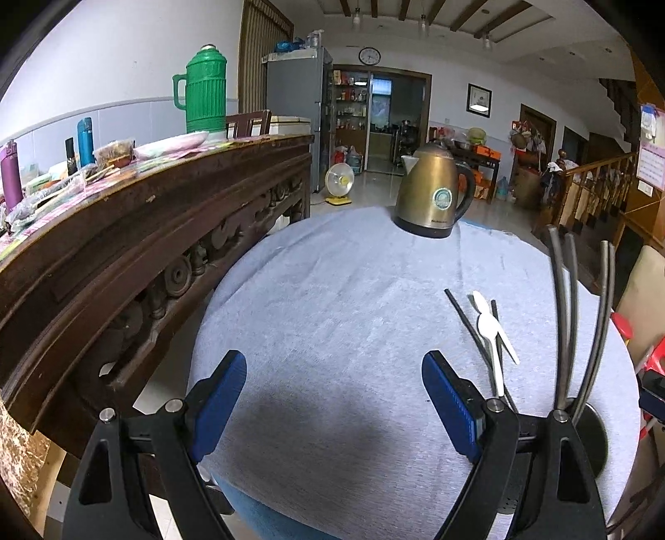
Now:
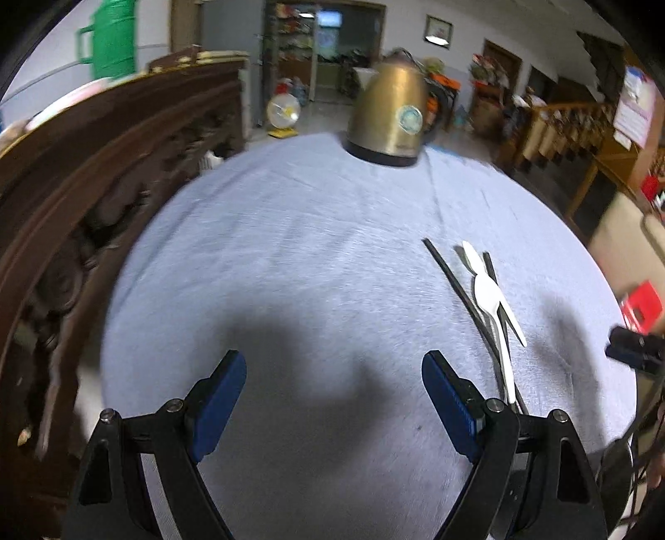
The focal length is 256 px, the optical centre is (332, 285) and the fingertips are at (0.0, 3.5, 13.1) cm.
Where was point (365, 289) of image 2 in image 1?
[399, 316]
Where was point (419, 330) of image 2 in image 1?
[434, 343]
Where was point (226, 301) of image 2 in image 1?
[304, 315]
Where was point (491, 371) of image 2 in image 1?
[487, 378]
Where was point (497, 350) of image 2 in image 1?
[491, 362]
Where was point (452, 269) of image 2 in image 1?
[463, 309]
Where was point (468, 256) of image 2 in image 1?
[476, 301]
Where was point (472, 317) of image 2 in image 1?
[474, 340]
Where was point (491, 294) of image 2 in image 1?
[492, 326]
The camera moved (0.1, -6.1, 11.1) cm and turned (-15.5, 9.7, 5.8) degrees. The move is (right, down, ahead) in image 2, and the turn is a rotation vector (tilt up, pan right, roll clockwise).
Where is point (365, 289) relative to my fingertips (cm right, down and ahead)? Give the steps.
Match in image 1: (399, 316)
Lens distortion: small
With the camera's turn undone = (399, 316) rotated by (15.5, -9.7, -5.8) degrees = (354, 242)
Disparity in y = 242 - 289 = -47 px
Pixels from centre = 242 - 285 = -43 px
Depth = (focal length * move down - pixels from centre * move ahead) / disparity = (256 * (-6.1) - (-43) * 11.1) / (-47) = (-1561.6 - (-477.3)) / (-47) = -1084.3 / (-47) = 23.1 cm
Right of the camera = (x - centre x) * depth / focal length = (365 - 332) * 23.1 / 256 = 3.0 cm
Down from the camera = (y - centre y) * depth / focal length = (289 - 285) * 23.1 / 256 = 0.4 cm
Offset = (right, down, depth) - fingertips = (3.0, 0.4, 23.1) - (0.0, 3.5, 13.1) = (3.0, -3.1, 10.0) cm
Between the fingers? no
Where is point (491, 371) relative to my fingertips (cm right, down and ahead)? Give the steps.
Match in image 1: (487, 378)
Lens distortion: significant, but it mostly cancels in the depth
With the camera's turn undone = (487, 378) rotated by (15.5, -9.7, -5.8) degrees = (431, 289)
Disparity in y = 289 - 371 = -82 px
Pixels from centre = 289 - 285 = 4 px
Depth = (focal length * move down - pixels from centre * move ahead) / disparity = (256 * (-6.1) - 4 * 11.1) / (-82) = (-1561.6 - 44.4) / (-82) = -1606 / (-82) = 19.6 cm
Right of the camera ≈ 14.9 cm
Down from the camera ≈ 8.0 cm
Offset = (right, down, depth) - fingertips = (14.9, 8.0, 19.6) - (0.0, 3.5, 13.1) = (14.9, 4.5, 6.5) cm
Between the fingers? no
